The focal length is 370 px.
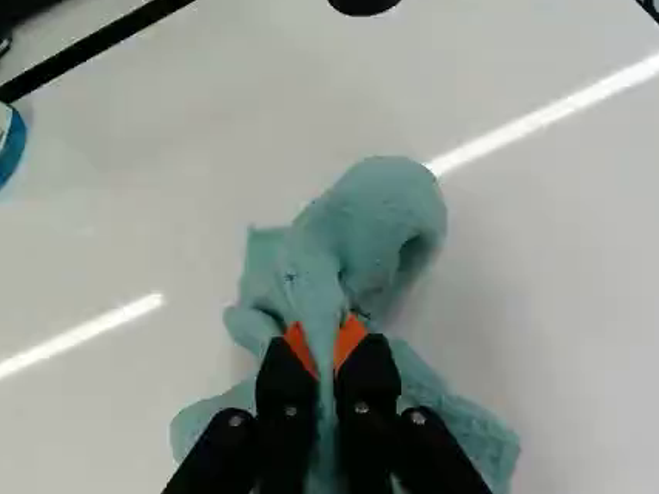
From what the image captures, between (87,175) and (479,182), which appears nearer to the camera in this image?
(479,182)

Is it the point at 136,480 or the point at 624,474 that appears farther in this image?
the point at 136,480

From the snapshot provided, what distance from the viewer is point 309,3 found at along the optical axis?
396mm

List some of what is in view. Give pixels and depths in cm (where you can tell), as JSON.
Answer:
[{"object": "green towel", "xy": [371, 224]}, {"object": "white table", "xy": [618, 278], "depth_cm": 27.3}]

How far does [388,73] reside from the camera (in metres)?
0.36

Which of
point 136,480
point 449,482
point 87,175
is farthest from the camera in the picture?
point 87,175

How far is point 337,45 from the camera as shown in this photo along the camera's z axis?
376mm

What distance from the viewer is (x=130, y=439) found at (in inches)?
11.62

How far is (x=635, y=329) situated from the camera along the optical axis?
0.859ft

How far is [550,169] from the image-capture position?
1.002 feet

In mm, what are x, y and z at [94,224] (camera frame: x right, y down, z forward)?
(-234, -22, 363)

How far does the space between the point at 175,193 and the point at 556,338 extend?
35.0 centimetres

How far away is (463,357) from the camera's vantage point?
27.4 cm

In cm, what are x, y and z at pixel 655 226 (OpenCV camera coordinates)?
(24.6, -1.6, 28.0)

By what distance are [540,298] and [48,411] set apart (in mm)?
425

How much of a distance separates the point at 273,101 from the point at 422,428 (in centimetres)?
33.6

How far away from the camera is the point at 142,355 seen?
1.033ft

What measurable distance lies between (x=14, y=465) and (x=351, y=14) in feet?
1.73
